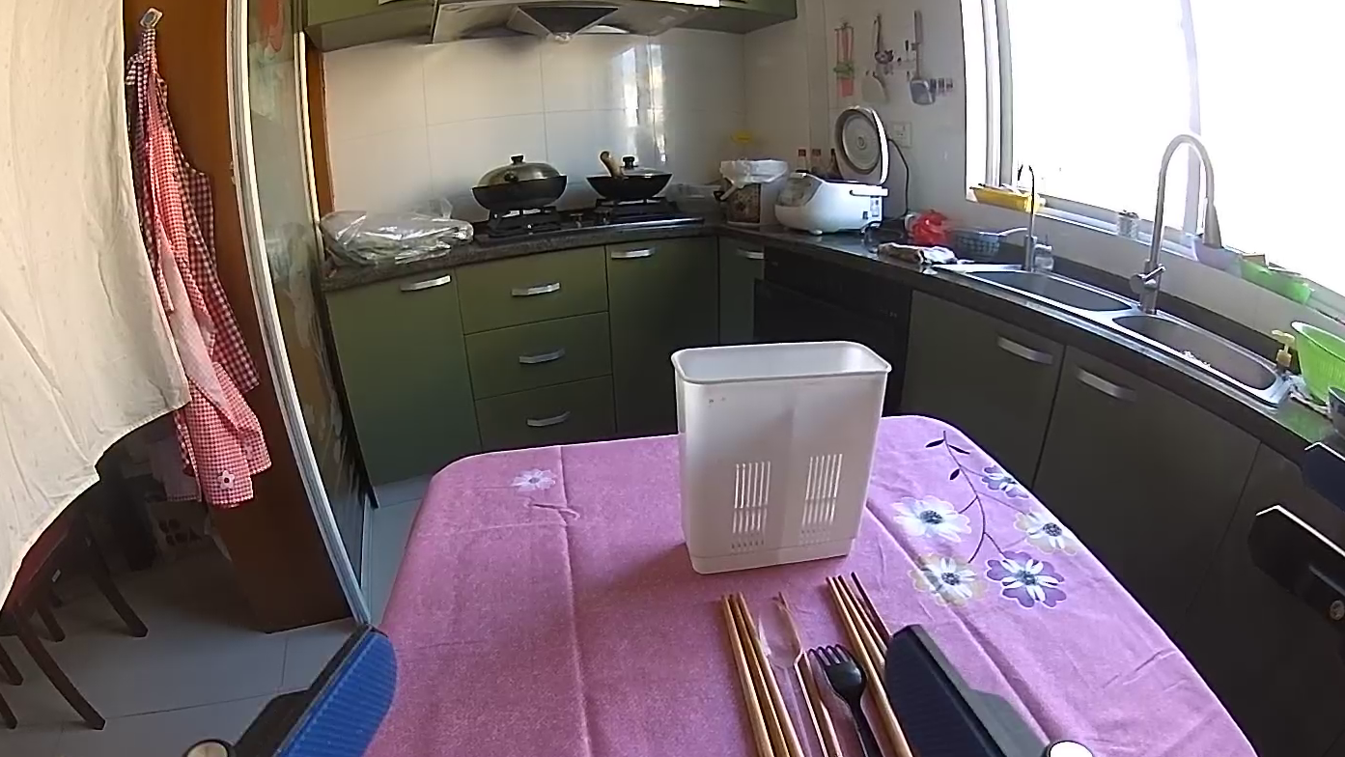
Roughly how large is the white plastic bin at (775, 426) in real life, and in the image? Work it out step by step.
Real size ≈ 16.2 cm
Edges: (779, 343), (793, 561)
Size in pixels = sqrt((793 - 779)^2 + (561 - 343)^2) = 218 px
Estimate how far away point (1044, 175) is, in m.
1.28
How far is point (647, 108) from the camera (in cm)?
207.8
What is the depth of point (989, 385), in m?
1.00
